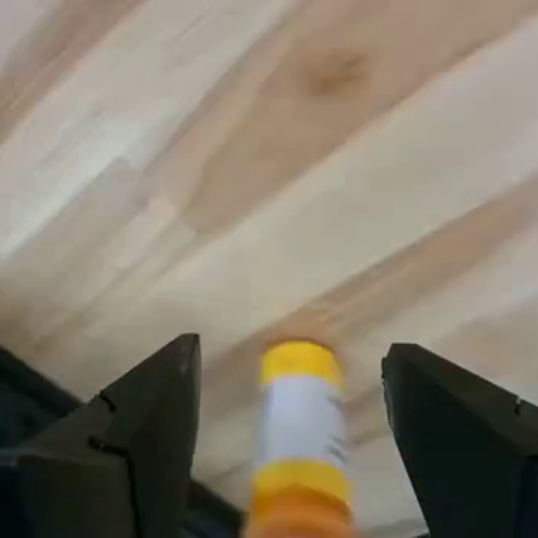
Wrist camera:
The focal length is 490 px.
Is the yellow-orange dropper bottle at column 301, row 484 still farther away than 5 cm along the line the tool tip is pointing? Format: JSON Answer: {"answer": false}
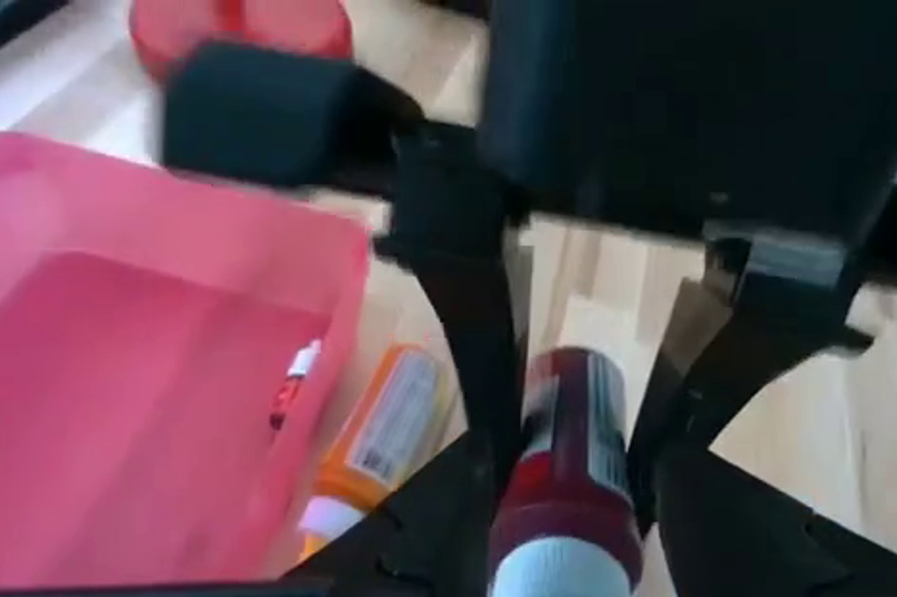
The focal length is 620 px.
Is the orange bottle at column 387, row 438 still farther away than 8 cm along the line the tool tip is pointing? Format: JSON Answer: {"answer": true}
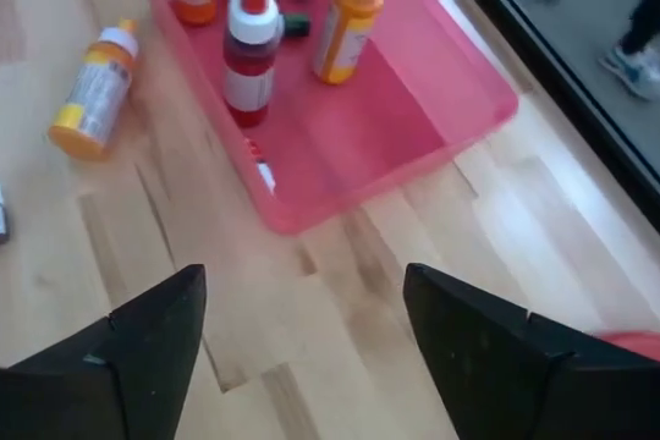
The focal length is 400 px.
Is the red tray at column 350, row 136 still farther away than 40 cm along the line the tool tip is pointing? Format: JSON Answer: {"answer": false}
